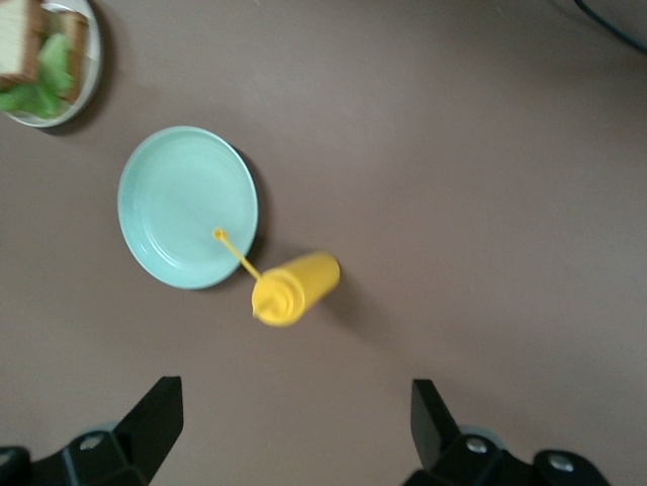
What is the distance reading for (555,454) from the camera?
0.098 metres

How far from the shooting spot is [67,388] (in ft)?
1.958

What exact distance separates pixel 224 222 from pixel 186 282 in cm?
9.2

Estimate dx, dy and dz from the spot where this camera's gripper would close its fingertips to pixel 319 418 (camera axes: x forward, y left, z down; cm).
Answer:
(32.3, -0.3, 15.7)

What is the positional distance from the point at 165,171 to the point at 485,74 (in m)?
0.393

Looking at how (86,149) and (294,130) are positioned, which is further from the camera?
(86,149)

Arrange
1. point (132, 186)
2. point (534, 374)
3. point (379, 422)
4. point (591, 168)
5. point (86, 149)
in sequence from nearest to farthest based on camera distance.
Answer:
point (591, 168) < point (534, 374) < point (379, 422) < point (132, 186) < point (86, 149)

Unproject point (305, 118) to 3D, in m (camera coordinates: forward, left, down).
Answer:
(0.455, 0.024, -0.146)

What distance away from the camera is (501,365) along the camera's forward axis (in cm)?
42.2

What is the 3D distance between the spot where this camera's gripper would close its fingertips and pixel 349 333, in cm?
30.6

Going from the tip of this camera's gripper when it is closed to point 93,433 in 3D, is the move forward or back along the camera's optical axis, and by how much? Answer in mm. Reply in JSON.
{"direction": "back", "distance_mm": 56}

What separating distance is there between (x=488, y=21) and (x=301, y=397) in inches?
18.58

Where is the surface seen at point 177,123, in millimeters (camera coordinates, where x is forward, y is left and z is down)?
(501, 191, -157)

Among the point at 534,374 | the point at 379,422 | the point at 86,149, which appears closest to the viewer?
the point at 534,374

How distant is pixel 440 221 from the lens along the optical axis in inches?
16.72

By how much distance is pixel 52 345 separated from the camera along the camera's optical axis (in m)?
0.597

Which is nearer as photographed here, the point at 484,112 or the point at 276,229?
the point at 484,112

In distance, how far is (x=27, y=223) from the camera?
0.586 m

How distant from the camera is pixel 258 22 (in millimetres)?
459

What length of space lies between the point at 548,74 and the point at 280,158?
0.967 feet

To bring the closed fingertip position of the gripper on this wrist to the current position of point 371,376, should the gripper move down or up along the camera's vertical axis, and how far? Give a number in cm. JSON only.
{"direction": "down", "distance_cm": 9.5}

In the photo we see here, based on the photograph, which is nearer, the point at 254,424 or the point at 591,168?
the point at 591,168

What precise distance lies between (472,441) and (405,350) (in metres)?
0.354

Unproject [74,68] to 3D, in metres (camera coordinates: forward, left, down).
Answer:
(0.506, 0.329, -0.230)

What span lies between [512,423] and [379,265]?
0.225 meters

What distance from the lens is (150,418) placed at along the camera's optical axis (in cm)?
12.1

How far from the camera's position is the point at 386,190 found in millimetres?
437
